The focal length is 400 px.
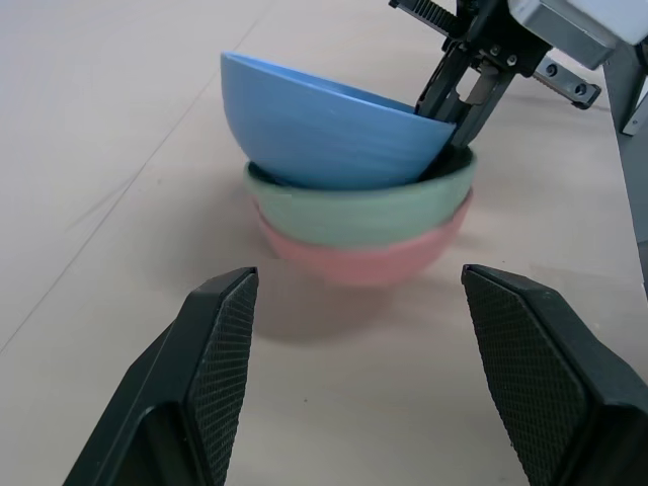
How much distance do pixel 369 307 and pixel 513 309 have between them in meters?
0.175

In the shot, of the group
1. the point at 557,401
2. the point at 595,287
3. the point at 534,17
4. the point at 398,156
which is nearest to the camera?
the point at 557,401

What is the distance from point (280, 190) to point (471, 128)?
10.8 cm

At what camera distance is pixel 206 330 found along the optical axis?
6.7 cm

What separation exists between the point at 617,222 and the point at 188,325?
0.323 metres

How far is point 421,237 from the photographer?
0.659 ft

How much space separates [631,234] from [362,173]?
0.222m

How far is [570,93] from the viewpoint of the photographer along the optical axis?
0.696 ft

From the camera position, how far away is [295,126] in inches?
6.86

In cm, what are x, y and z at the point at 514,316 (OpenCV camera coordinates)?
(3.6, 1.4, 7.6)

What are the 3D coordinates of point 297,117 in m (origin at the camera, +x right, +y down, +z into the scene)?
(-0.012, -0.055, 0.172)

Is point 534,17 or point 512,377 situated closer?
point 512,377

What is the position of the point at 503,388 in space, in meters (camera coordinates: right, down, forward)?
(0.037, 0.029, 0.081)

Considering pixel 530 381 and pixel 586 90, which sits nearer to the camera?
pixel 530 381

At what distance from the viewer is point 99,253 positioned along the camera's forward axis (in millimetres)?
303

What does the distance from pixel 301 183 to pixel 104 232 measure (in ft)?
0.661

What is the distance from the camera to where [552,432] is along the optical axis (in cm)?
6.4

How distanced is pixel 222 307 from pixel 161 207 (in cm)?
28.0

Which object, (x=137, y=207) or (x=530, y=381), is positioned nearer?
(x=530, y=381)

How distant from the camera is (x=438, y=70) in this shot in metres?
0.213

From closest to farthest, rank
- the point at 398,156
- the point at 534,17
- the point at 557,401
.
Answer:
the point at 557,401, the point at 534,17, the point at 398,156

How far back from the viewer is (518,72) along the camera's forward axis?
0.201 metres

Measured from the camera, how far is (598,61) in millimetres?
148
